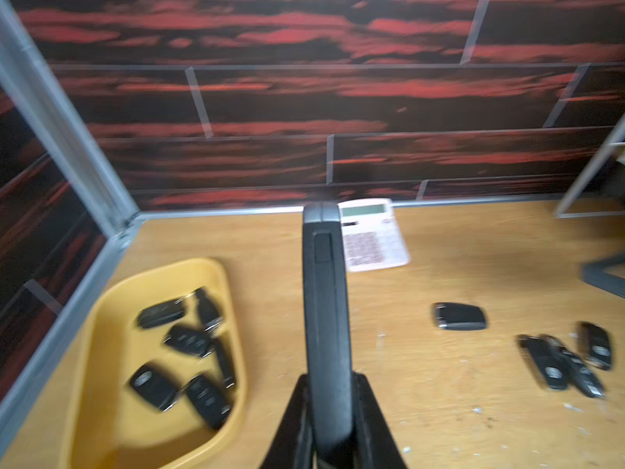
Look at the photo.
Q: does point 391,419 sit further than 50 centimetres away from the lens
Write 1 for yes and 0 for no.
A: 0
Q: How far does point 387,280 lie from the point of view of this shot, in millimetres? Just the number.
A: 452
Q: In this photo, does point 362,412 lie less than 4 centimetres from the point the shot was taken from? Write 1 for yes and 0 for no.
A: 0
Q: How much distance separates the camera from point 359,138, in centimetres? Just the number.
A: 52.9
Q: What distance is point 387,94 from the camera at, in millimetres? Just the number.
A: 473
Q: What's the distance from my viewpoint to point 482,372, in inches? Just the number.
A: 13.5
